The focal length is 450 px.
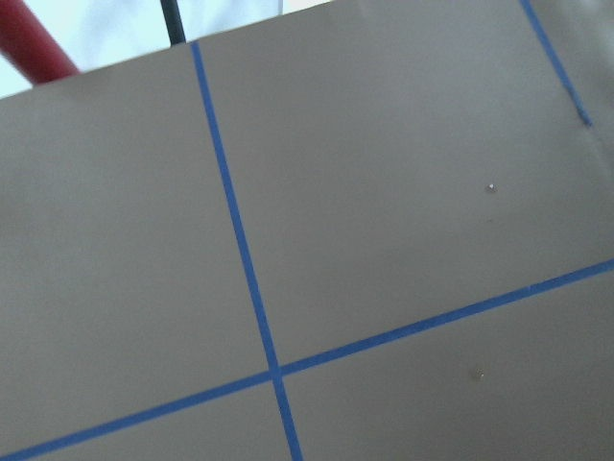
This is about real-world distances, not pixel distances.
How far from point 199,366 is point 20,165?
1.036 feet

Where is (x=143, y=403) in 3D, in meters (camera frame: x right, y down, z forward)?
(-0.161, 0.168, 0.438)

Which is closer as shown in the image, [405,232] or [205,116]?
[405,232]

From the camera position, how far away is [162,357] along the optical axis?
449mm

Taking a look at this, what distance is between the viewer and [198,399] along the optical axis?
0.437 metres

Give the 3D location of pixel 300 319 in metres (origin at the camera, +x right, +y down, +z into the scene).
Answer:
(-0.007, 0.087, 0.453)

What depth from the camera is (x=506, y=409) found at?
1.380 feet

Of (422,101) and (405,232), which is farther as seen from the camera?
(422,101)

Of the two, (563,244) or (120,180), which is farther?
(120,180)

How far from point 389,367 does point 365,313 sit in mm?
56

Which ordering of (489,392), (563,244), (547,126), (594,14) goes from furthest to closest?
1. (594,14)
2. (547,126)
3. (563,244)
4. (489,392)

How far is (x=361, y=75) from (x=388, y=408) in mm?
367

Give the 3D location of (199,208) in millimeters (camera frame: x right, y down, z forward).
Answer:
(-119, -27, 491)

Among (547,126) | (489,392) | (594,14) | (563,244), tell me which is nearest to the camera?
(489,392)

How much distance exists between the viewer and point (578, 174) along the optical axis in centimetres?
48.0

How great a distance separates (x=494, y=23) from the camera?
536mm

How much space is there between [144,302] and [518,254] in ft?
1.282

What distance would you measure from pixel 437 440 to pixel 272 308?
200 mm

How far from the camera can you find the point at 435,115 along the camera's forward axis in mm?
507

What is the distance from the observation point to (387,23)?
54.3cm

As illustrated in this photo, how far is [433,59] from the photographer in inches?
20.75

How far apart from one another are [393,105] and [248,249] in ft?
0.766

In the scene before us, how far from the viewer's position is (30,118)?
532mm
